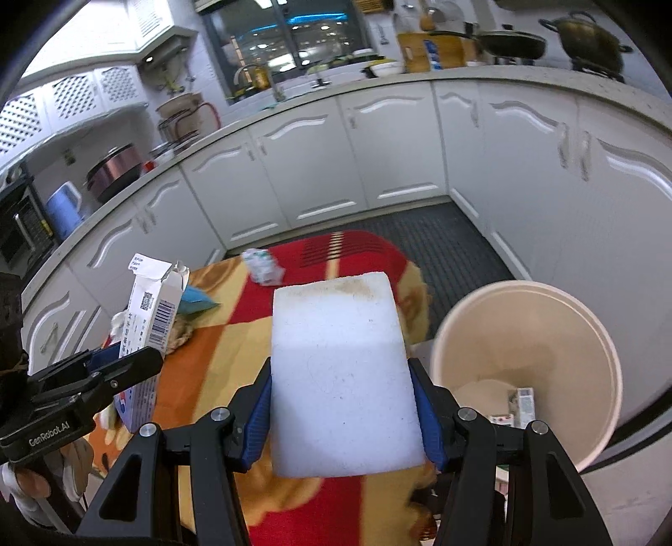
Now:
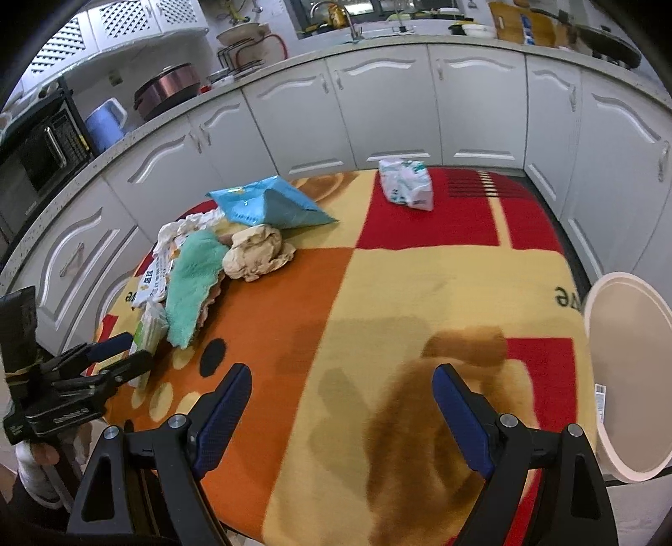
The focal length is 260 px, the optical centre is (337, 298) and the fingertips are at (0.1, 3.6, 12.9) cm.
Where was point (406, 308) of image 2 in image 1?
[250, 365]
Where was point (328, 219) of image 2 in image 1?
[213, 304]
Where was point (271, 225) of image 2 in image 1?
[174, 315]
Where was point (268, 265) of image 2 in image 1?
[175, 343]
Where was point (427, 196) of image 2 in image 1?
[272, 275]
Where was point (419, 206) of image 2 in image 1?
[270, 283]
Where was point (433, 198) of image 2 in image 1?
[284, 272]
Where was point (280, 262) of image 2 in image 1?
[182, 340]
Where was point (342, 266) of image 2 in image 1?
[216, 340]
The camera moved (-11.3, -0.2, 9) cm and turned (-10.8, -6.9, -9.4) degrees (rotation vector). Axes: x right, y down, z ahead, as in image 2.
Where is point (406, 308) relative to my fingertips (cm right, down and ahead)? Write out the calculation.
Match in image 1: (250, 365)
Lens distortion: too large to triangulate
Depth by eye ≈ 17.2 cm
Right of the camera = (x − centre x) × depth ÷ focal length = (406 − 337) × 17.2 ÷ 260 = 4.6 cm
Down from the camera = (y − centre y) × depth ÷ focal length = (308 − 298) × 17.2 ÷ 260 = 0.7 cm
Offset = (right, down, depth) − fingertips = (4.6, 0.7, 17.2) − (0.1, 3.6, 12.9) = (4.5, -2.9, 4.3) cm
Would the fingertips close on that exact spot? no
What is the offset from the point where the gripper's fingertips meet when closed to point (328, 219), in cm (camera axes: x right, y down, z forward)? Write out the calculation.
Match in image 1: (213, 304)
Lens distortion: too large to triangulate
Depth by eye ≈ 24.4 cm
Right of the camera ≈ -0.9 cm
Down from the camera ≈ -7.7 cm
Offset = (right, down, depth) − fingertips = (-0.9, -7.7, 24.4) − (0.1, 3.6, 12.9) = (-1.0, -11.3, 11.5) cm
Would the fingertips close on that exact spot? no
